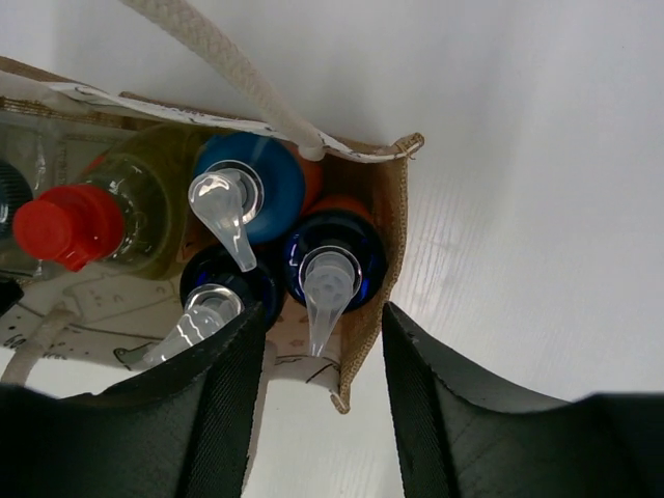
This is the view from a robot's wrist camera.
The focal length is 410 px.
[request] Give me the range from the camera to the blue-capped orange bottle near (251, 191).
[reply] 6.8in
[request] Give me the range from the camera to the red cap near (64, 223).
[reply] 5.4in
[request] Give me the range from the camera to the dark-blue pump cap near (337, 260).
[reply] 6.9in
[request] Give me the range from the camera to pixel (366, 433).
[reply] 15.0in
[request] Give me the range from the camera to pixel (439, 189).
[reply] 13.1in
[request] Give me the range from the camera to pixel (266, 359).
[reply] 8.3in
